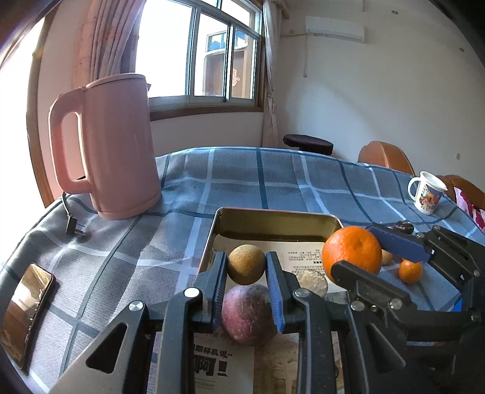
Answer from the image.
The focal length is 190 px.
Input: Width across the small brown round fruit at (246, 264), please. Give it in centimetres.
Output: 2.3cm
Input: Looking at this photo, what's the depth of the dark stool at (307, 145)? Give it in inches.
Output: 76.6in
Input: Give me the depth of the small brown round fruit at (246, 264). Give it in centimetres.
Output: 10.8cm
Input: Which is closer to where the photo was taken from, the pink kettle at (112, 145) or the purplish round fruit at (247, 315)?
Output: the purplish round fruit
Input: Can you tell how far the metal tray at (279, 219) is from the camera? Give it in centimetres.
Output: 23.0cm
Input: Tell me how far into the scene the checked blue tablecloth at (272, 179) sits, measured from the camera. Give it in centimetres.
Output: 36.9cm
